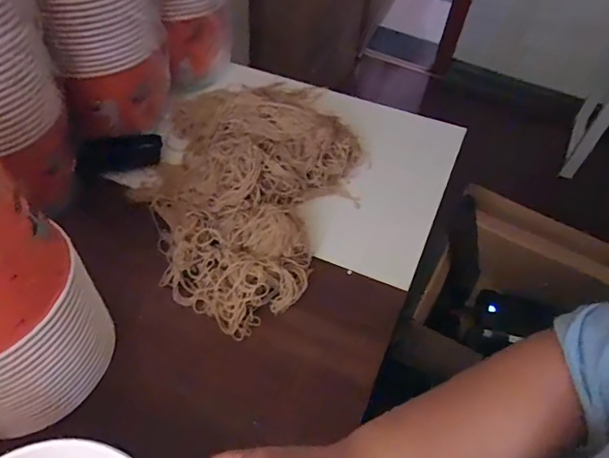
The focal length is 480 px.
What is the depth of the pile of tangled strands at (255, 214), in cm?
60.1
